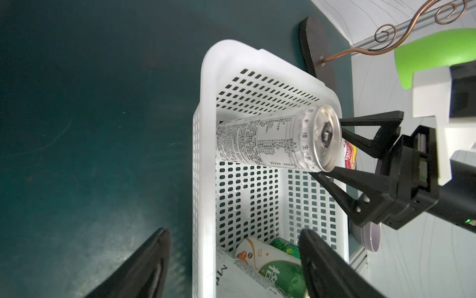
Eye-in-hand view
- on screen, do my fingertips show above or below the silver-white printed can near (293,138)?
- In the frame, the fingertips are below the silver-white printed can near (293,138).
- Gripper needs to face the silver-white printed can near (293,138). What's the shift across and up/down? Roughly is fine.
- 2 inches right and 1 inch up, roughly.
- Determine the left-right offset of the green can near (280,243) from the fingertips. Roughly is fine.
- Close to 3 inches right.
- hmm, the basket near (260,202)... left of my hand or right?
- Hmm, right.
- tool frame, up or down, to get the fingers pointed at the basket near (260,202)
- You'd move down.
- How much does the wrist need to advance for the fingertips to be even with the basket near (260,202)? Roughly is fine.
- 6 inches in the pointing direction.
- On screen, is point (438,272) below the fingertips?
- Yes.
